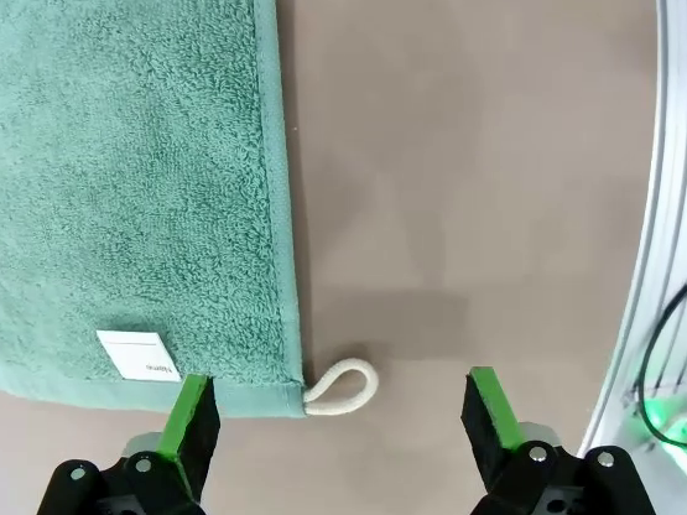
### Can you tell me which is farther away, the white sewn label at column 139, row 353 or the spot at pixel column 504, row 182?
the white sewn label at column 139, row 353

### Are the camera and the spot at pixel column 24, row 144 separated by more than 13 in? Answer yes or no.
no

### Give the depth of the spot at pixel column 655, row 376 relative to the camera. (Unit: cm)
33.1 cm

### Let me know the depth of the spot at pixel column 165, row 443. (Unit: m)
0.099 m

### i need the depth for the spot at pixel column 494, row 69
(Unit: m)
0.134 m

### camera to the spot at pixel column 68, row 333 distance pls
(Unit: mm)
177 mm

